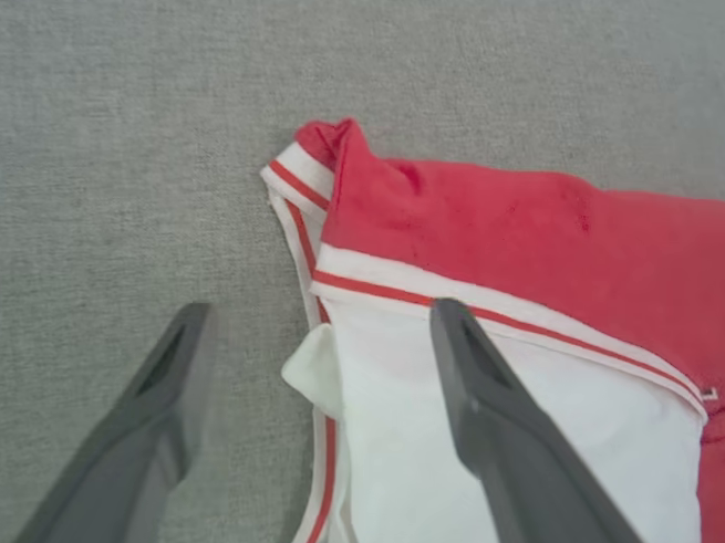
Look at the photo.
In this image, the depth of the spot at pixel (124, 79) is roughly 0.18 meters.
The spot at pixel (579, 188) sits 0.22 meters from the camera.
Between the spot at pixel (332, 114) and the spot at pixel (691, 152), the greater distance from the camera belongs to the spot at pixel (691, 152).
From the lens, the spot at pixel (314, 439) is about 0.19 meters away.
As far as I can tell, the spot at pixel (21, 71) is 0.17 meters from the camera.
Relative to the camera, the spot at pixel (203, 541) sits at a depth of 0.18 meters.
A straight line from the spot at pixel (314, 439) to the spot at pixel (332, 114) would be 0.12 meters long.
